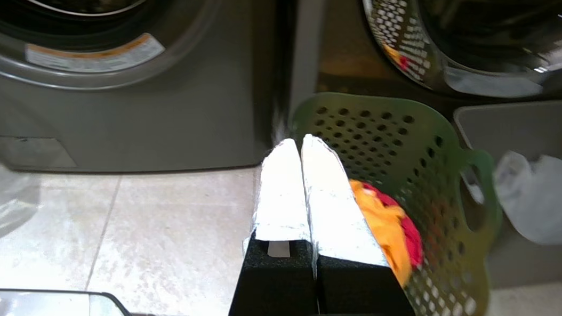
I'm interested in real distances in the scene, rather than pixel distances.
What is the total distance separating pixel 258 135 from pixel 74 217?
0.466m

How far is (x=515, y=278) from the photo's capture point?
66.6 centimetres

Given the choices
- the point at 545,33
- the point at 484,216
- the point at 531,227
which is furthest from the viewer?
the point at 531,227

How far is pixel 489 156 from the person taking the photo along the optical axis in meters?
0.475

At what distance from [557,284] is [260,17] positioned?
81.8 cm

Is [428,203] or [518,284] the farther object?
[518,284]

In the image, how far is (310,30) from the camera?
0.561 metres

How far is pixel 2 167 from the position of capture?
2.782 ft

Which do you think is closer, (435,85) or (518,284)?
(435,85)

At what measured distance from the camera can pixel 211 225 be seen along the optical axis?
78.4 cm

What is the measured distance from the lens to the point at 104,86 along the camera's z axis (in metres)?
0.622

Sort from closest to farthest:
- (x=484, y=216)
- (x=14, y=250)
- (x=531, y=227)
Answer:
1. (x=484, y=216)
2. (x=531, y=227)
3. (x=14, y=250)

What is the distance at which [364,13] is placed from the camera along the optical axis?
0.514 meters

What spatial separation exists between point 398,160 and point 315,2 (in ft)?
1.164

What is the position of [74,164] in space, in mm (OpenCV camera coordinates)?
(-488, 16, 797)

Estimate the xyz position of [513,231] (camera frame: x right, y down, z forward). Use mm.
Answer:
(329, 103, 490)

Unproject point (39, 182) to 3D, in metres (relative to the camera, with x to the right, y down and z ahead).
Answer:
(-0.596, 0.060, 0.826)

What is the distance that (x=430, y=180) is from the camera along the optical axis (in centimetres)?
61.9

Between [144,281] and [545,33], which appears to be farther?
[144,281]

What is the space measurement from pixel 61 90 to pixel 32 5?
0.157m

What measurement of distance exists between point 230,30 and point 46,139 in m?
0.486

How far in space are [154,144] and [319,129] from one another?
0.365 metres

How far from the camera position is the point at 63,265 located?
71.2 centimetres
